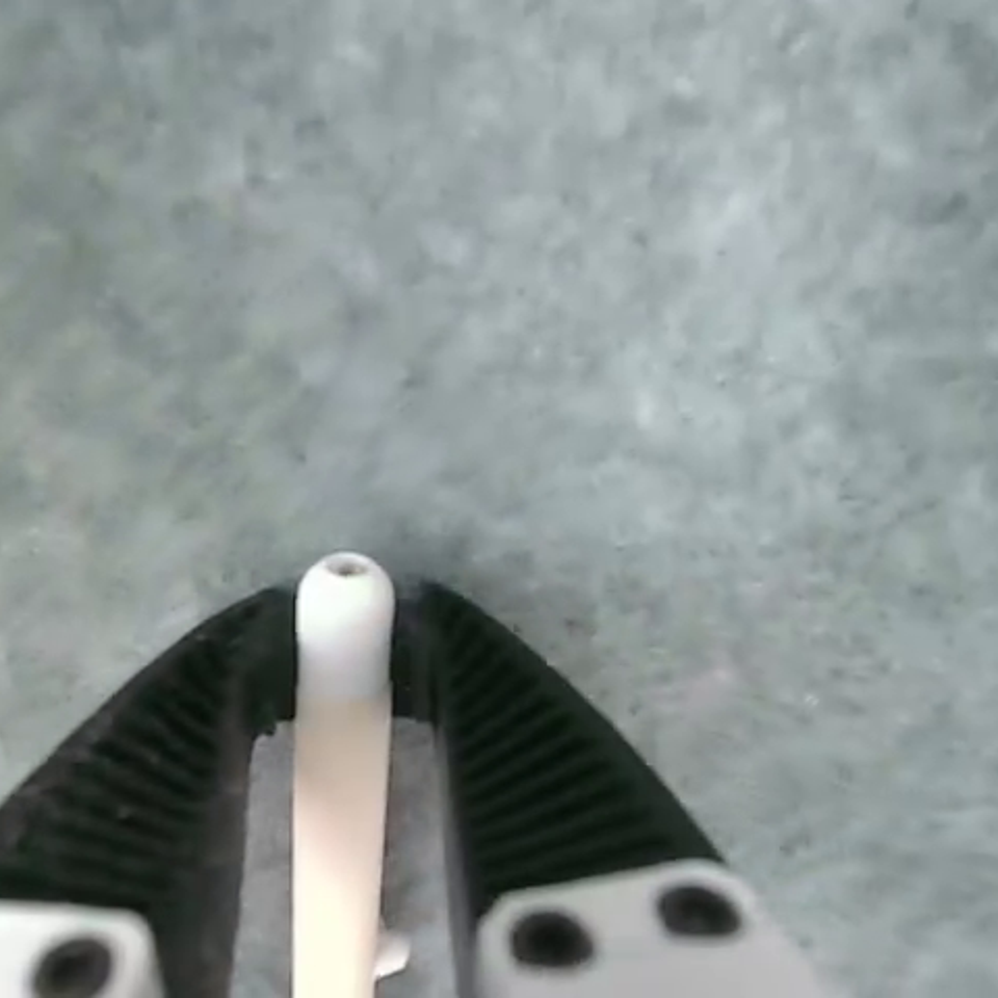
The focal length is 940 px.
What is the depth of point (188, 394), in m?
0.104
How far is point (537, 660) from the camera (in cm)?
10.9
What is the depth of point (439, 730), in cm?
10.3
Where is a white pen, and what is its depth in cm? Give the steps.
Location: (342, 728)
Endpoints: (294, 775), (387, 775)
Apparent span = 387 - 294 = 93 px
True span ~ 1.2 cm
Depth = focal length * true span / apparent span = 940 * 1.2 / 93 = 12.1 cm
